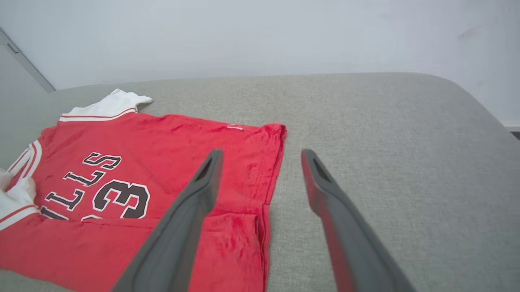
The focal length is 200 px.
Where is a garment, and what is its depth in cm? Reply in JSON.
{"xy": [112, 162], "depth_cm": 28.2}
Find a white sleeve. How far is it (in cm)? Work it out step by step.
Location: (120, 102)
Opposite edges: (60, 120), (142, 95)
Apparent span = √((142 - 60)² + (120 - 95)²) = 86 px
Real span ≈ 16.3 cm
Distance from the camera = focal length · real span / apparent span = 200 · 16.3 / 86 = 37.9 cm
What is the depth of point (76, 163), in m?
0.289
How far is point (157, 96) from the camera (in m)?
0.417
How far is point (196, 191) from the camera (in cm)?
7.8
